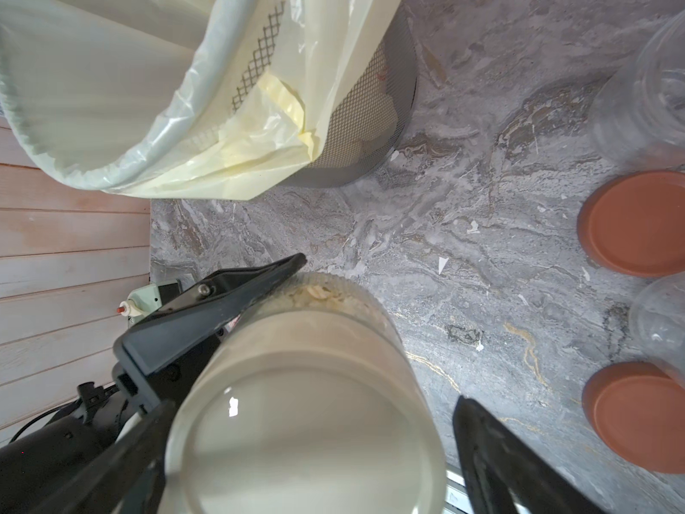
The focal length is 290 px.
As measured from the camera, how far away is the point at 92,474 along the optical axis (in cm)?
6.1

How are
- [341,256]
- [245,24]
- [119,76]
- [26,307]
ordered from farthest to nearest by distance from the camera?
[26,307] → [341,256] → [119,76] → [245,24]

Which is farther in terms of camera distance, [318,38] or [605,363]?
[605,363]

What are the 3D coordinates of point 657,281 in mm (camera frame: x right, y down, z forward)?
(273, 20, 274)

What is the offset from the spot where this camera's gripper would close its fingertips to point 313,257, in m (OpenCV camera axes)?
(-0.038, -0.049, 0.319)

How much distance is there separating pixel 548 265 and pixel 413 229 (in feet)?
0.445

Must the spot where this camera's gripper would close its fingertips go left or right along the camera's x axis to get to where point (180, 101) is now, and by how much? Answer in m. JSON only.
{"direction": "left", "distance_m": 0.053}

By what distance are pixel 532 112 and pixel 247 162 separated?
29.3 cm

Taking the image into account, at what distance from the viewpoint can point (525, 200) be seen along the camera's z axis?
1.004 feet

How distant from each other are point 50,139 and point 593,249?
0.430 meters

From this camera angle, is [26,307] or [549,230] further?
[26,307]

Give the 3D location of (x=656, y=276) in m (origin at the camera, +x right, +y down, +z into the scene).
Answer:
(0.263, 0.015, 0.265)

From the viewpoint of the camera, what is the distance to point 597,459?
30.8 cm

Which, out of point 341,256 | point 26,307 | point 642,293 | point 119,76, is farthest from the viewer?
point 26,307

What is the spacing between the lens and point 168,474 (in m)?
0.077

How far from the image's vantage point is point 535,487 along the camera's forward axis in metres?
0.066

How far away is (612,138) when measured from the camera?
0.243 metres

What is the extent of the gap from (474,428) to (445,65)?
34.3 cm

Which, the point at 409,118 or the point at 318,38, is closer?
the point at 318,38

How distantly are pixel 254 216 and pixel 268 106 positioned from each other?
13.43 inches

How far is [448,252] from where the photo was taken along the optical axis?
1.118 ft

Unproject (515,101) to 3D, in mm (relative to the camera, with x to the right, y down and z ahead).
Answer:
(171, -145, 300)

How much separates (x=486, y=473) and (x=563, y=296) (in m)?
0.280

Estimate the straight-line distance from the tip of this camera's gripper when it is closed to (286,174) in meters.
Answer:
0.099

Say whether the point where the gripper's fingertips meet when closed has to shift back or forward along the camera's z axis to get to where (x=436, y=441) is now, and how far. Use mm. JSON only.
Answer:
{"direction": "back", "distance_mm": 17}

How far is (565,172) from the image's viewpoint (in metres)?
0.292

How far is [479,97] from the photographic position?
0.312 metres
